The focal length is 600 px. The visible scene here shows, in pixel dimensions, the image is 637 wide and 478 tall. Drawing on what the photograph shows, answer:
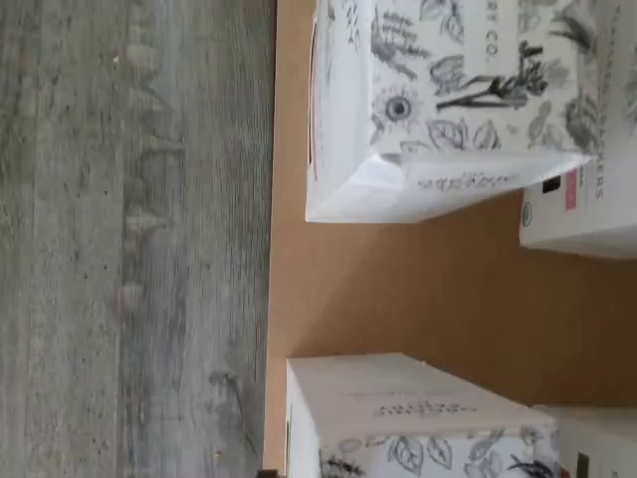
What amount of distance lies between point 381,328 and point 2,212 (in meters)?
0.248

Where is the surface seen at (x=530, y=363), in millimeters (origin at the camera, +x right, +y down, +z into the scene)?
(117, 65, 347)

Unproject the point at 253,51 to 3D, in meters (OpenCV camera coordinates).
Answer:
(-0.050, -0.135, 0.411)

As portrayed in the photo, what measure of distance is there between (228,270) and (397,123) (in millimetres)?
262

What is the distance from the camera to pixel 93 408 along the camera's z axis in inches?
15.09

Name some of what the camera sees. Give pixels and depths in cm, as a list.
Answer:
- tan board [398,288]: 34.2 cm

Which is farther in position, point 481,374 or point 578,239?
point 481,374

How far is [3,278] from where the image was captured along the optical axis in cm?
37.8

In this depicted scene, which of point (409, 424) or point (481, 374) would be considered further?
point (481, 374)

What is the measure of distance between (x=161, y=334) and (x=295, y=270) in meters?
0.114

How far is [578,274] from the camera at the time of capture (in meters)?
0.351

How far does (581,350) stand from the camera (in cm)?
34.9

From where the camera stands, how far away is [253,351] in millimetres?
402

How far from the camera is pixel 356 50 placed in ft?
0.582

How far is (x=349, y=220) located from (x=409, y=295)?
0.057m

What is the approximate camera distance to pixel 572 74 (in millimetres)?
159

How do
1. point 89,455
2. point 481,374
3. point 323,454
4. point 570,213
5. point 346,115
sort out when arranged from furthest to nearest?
point 89,455, point 481,374, point 570,213, point 346,115, point 323,454

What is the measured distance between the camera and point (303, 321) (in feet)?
1.102
